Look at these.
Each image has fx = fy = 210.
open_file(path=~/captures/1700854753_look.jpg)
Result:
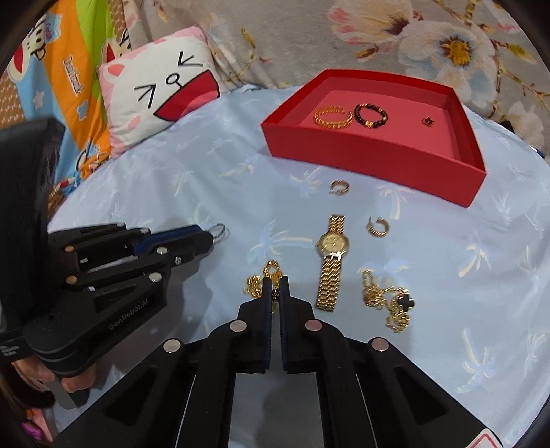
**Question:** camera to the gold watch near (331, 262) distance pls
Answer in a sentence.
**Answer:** The scene depth at the gold watch near (331, 262) is 143mm.

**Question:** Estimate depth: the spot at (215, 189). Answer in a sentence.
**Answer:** The camera is separated from the spot at (215, 189) by 229mm.

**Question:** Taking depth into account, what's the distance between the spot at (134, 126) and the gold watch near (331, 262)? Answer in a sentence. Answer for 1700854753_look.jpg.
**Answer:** Going straight from the spot at (134, 126) to the gold watch near (331, 262) covers 558mm.

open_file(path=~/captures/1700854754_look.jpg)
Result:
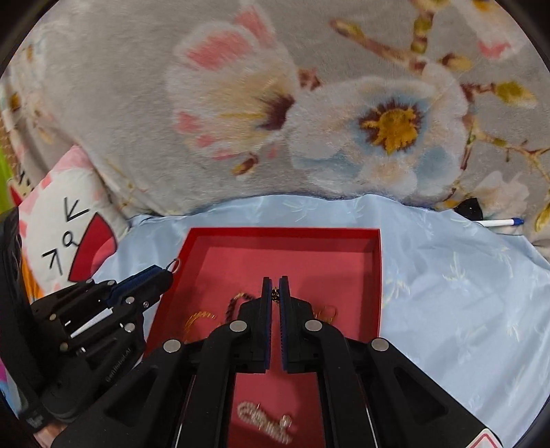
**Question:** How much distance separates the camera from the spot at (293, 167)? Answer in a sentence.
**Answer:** In camera coordinates, the spot at (293, 167) has a depth of 274mm.

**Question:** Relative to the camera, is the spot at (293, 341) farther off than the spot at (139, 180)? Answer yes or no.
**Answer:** No

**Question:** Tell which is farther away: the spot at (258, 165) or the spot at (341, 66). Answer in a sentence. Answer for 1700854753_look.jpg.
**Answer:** Of the spot at (258, 165) and the spot at (341, 66), the one farther from the camera is the spot at (341, 66).

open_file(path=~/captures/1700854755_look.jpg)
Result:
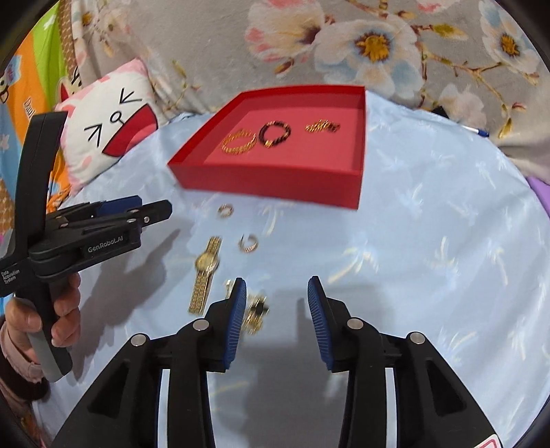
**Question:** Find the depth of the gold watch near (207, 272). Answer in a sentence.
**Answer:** Looking through the camera, the gold watch near (207, 272) is about 179mm away.

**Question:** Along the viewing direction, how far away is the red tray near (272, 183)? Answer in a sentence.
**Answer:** Measured from the camera, the red tray near (272, 183) is 213mm away.

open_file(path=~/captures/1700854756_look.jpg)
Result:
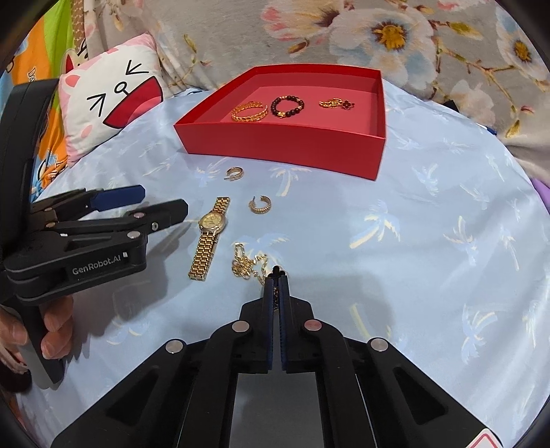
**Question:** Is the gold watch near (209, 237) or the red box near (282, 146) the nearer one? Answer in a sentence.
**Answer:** Between the gold watch near (209, 237) and the red box near (282, 146), the one closer to the camera is the gold watch.

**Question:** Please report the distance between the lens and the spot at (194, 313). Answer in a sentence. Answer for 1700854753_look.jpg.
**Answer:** The photo places the spot at (194, 313) at a depth of 138mm.

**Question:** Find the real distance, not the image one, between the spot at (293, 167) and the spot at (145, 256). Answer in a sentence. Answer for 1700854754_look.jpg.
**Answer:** The estimated distance from the spot at (145, 256) to the spot at (293, 167) is 319mm.

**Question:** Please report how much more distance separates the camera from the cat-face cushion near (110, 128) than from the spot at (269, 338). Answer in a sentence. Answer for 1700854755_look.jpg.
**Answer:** The depth of the cat-face cushion near (110, 128) exceeds that of the spot at (269, 338) by 258mm.

